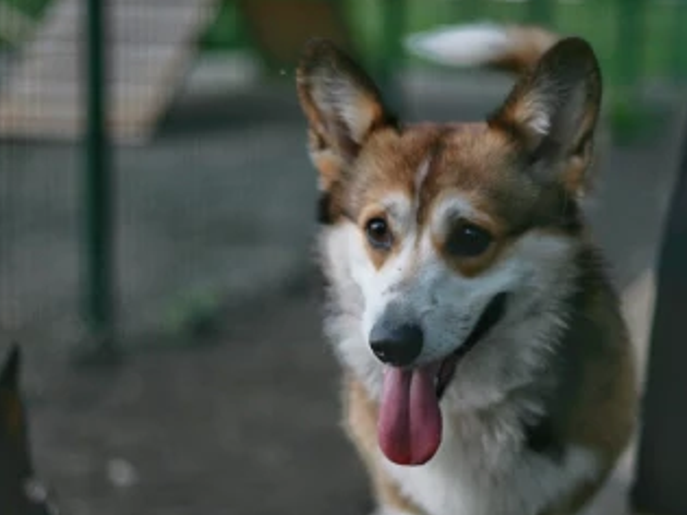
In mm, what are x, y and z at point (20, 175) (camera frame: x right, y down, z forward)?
(-1570, -397, 7643)

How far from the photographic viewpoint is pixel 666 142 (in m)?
12.8

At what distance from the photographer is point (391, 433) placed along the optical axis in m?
2.05

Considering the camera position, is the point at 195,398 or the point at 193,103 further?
the point at 193,103

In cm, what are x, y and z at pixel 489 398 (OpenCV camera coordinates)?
(20, 20, 216)

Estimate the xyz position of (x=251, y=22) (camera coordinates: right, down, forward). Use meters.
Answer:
(-0.69, -1.77, 11.87)

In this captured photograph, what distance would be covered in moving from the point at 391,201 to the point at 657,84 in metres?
13.7

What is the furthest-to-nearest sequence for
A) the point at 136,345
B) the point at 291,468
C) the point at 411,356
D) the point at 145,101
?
1. the point at 145,101
2. the point at 136,345
3. the point at 291,468
4. the point at 411,356

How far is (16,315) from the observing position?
6060 mm

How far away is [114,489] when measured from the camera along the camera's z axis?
4.29m

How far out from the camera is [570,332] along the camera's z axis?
2188mm

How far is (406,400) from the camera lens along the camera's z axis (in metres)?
2.04

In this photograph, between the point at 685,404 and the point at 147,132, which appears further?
the point at 147,132

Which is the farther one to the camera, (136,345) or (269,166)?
(269,166)

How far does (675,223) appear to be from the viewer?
2524 millimetres

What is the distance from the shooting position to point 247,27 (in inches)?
471

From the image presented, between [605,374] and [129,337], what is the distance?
395 cm

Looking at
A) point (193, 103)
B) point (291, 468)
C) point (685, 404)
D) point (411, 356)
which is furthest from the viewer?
point (193, 103)

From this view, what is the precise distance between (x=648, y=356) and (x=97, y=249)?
3.46m

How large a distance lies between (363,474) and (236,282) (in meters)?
2.72

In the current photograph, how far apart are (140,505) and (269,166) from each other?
245 inches

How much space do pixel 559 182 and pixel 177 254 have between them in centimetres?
562

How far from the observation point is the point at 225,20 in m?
12.7
